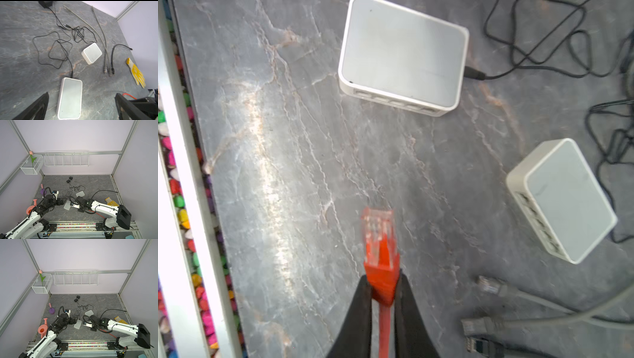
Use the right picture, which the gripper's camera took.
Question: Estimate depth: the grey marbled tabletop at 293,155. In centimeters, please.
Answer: 16.5 centimeters.

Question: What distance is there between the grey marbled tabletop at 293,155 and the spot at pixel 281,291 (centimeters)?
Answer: 11.0 centimeters.

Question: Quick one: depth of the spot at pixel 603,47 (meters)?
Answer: 0.241 meters.

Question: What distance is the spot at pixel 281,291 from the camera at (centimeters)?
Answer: 16.8 centimeters.

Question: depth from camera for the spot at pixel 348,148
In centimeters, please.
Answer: 17.6 centimeters.

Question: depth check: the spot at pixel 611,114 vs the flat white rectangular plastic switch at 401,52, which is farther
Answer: The spot at pixel 611,114.

